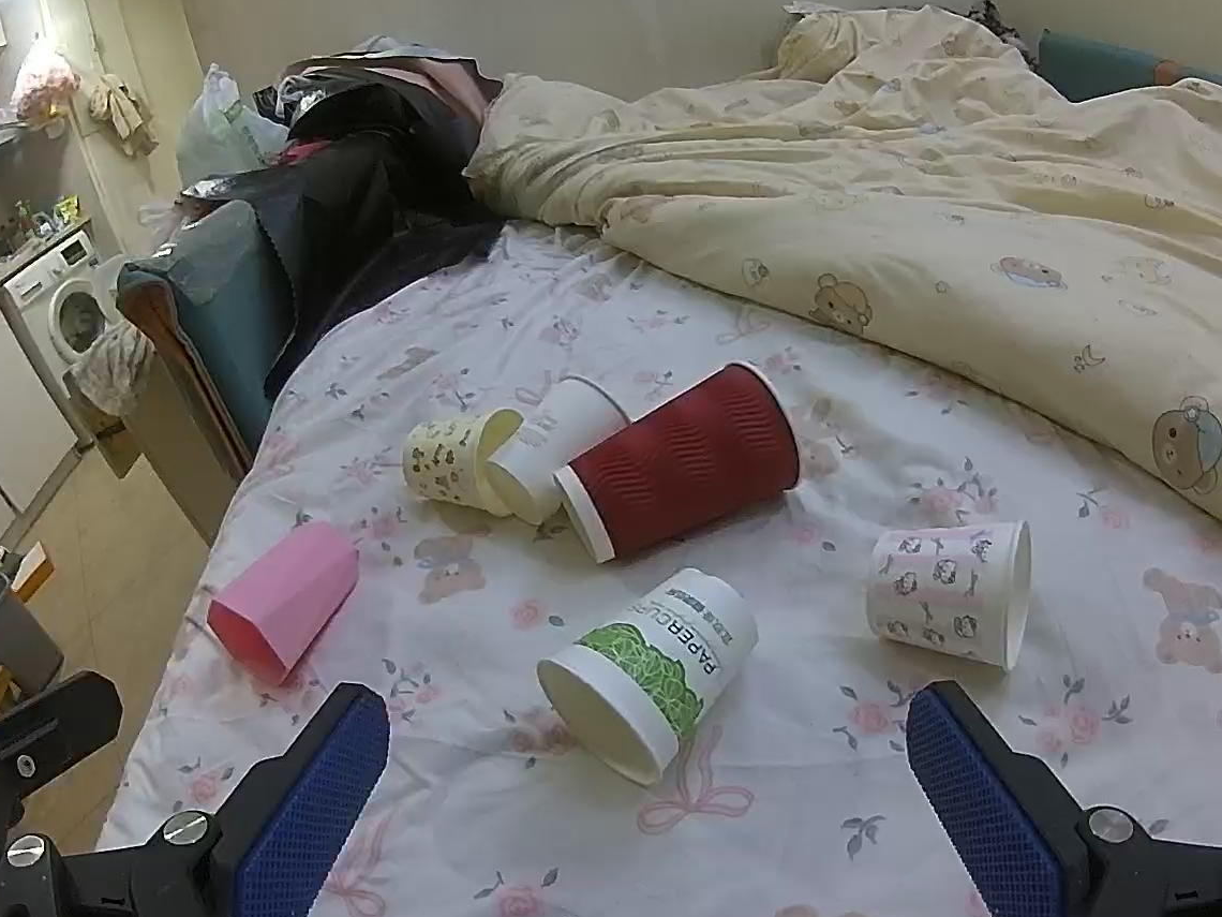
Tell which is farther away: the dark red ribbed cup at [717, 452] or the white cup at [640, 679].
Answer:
dark red ribbed cup
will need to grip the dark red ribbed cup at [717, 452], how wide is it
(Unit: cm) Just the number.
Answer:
7.0
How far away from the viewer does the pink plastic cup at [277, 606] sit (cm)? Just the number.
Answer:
33.1
